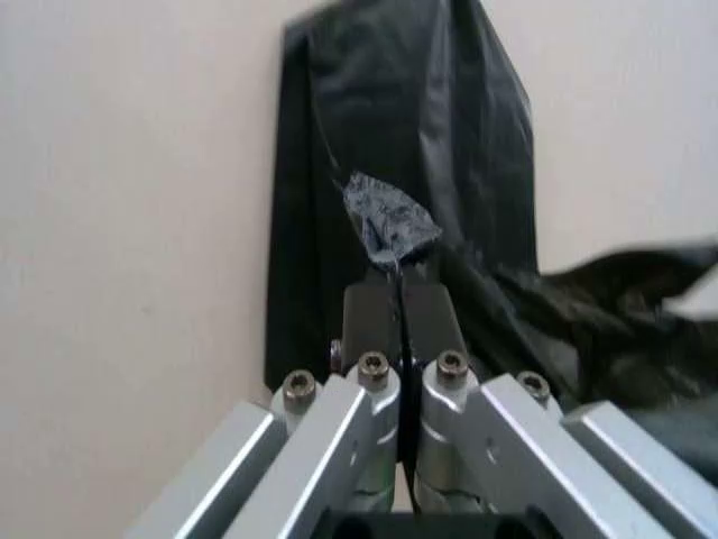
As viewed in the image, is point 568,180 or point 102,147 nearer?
point 102,147

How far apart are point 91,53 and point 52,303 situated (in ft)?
0.550

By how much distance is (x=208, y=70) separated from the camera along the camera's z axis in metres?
0.343

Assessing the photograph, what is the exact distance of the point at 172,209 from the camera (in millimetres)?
350

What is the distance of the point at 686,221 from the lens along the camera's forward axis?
63.2 centimetres

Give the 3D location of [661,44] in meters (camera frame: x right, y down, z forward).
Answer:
(0.464, -0.263, 0.554)

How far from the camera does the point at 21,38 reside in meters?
0.288

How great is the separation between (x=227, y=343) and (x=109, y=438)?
12.9 cm

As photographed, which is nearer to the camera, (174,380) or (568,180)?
(174,380)

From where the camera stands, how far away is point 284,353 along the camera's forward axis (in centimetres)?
39.6

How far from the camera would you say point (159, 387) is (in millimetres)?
370

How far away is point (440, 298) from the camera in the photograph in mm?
120

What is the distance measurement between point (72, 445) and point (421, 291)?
0.387 m

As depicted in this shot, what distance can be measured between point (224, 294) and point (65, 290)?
0.136m

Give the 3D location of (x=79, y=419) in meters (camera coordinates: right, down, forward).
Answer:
(-0.264, 0.103, 0.345)

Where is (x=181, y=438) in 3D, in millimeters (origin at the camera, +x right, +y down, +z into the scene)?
(-186, 130, 385)

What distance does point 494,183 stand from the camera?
43.5cm

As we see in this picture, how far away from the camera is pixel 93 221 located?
1.070 feet

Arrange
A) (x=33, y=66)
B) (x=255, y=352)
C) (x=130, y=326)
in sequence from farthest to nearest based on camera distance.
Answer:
(x=255, y=352)
(x=130, y=326)
(x=33, y=66)

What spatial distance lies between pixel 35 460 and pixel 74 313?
110 millimetres

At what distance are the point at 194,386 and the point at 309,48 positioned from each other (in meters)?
0.283

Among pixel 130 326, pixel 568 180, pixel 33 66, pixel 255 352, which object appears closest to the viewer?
pixel 33 66

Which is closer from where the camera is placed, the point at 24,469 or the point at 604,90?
the point at 24,469
